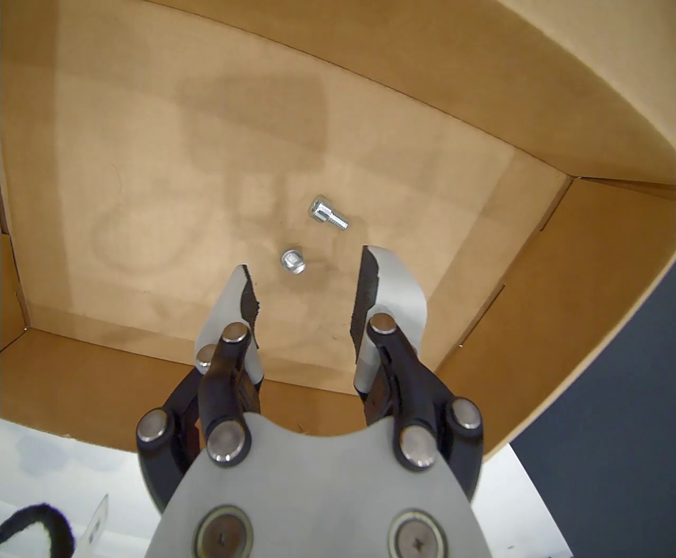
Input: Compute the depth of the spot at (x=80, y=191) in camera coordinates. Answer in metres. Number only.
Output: 0.130
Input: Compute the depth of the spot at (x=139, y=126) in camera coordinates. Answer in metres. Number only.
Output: 0.118
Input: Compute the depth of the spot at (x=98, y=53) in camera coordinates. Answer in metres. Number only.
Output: 0.104
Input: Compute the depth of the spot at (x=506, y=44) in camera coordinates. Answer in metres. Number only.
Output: 0.062
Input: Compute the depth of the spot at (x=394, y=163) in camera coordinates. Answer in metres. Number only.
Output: 0.127
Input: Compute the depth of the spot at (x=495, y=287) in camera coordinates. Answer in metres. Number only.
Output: 0.162
